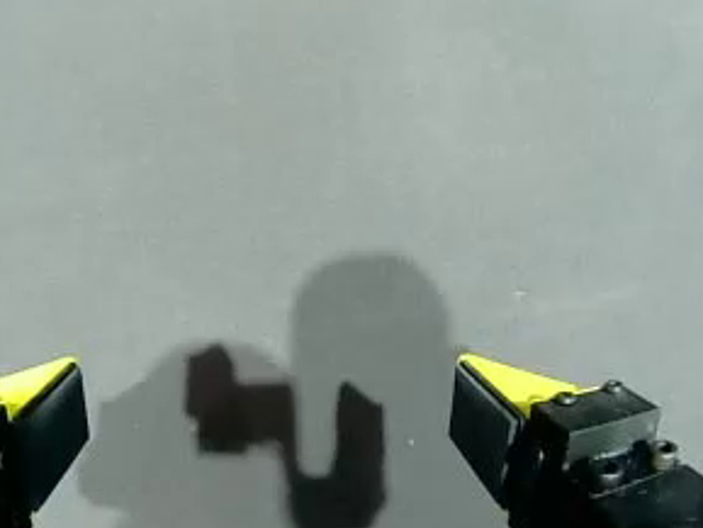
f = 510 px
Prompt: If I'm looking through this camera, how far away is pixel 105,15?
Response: 0.253 meters

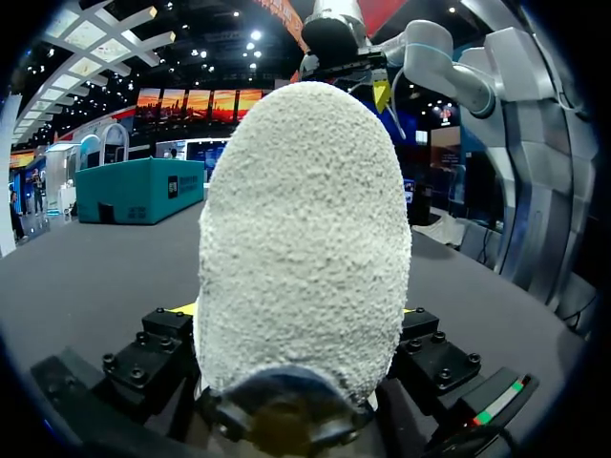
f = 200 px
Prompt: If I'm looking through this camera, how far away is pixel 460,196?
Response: 1.643 meters

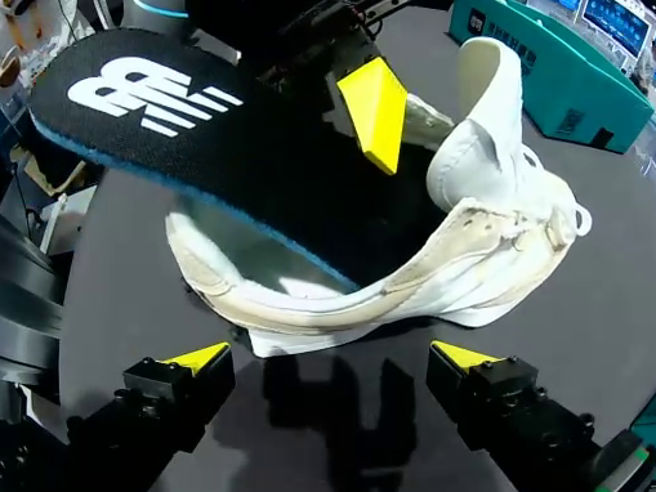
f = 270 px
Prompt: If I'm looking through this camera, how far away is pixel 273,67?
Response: 0.129 meters

